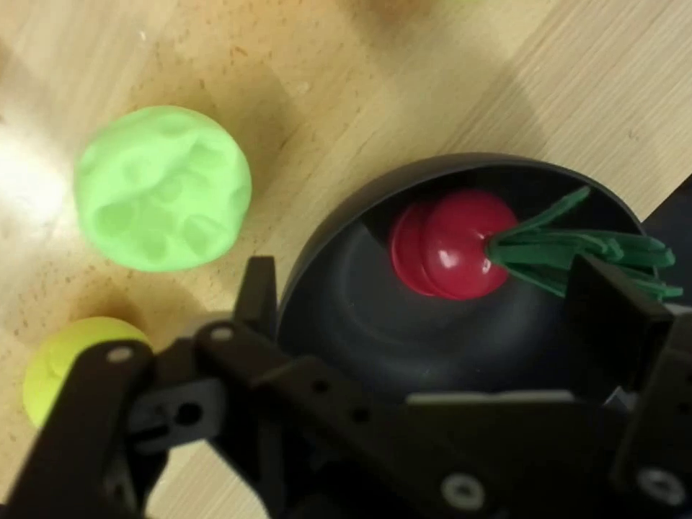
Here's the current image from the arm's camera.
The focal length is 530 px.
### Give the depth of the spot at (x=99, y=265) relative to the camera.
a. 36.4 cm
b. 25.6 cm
b

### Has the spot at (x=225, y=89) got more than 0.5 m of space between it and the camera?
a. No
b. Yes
a

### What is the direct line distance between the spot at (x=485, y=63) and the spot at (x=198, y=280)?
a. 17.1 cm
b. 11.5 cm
a

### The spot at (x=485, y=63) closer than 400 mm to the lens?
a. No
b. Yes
b

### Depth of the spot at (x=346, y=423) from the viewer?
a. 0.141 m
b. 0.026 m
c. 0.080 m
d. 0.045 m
c

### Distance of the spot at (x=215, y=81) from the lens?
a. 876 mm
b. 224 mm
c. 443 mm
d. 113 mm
b

